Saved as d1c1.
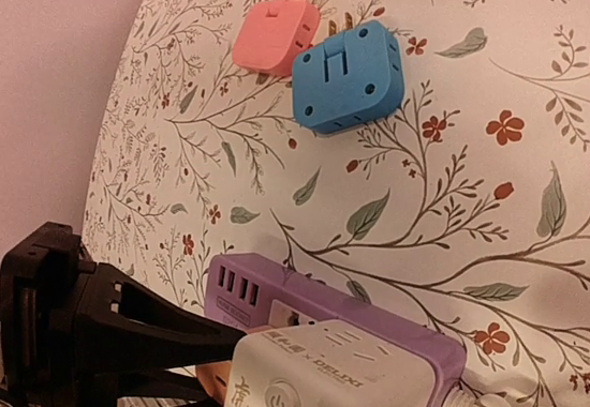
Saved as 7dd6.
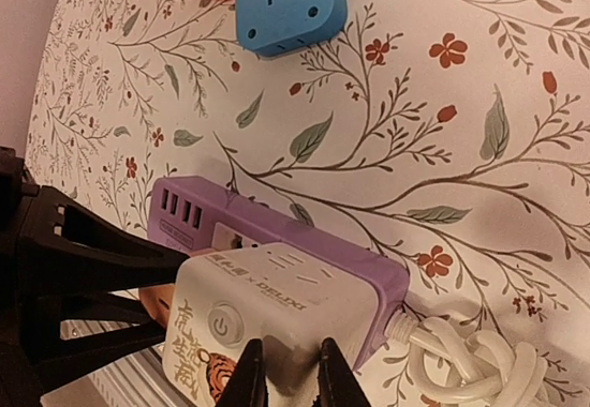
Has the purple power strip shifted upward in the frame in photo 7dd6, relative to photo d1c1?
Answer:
Yes.
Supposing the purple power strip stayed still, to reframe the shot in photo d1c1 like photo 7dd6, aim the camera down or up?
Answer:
Down.
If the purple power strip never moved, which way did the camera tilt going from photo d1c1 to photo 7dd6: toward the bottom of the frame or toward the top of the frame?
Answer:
Toward the bottom of the frame.
